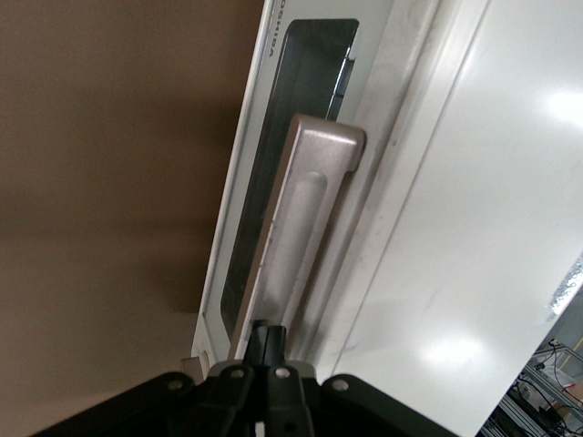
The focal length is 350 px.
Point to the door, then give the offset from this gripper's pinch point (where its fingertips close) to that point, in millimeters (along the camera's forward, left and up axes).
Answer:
[239, 209], offset (107, 32, 60)

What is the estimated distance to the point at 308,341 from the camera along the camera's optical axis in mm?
154

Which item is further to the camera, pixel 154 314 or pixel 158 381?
pixel 154 314

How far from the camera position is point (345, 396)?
0.095 metres

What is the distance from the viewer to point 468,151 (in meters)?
0.130

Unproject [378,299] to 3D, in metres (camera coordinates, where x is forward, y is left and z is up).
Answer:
(0.149, -0.035, -0.035)

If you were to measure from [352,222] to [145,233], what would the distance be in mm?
234

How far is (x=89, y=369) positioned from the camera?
0.350 metres

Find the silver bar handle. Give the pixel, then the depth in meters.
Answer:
[301, 228], 0.137 meters

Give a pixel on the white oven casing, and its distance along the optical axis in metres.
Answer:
[474, 237], 0.157 metres

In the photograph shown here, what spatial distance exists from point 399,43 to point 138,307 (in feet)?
1.070

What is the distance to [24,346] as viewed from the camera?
0.311 m

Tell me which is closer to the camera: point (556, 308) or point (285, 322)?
point (285, 322)

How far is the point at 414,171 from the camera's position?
0.124 m

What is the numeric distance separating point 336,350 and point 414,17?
132 mm

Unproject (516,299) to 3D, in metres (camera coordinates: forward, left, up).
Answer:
(0.204, -0.129, -0.047)

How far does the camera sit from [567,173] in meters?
0.164

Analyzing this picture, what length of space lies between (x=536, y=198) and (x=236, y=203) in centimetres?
19.1

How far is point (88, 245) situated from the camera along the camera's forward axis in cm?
29.3

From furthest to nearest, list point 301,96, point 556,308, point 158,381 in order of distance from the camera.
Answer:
point 556,308 > point 301,96 > point 158,381
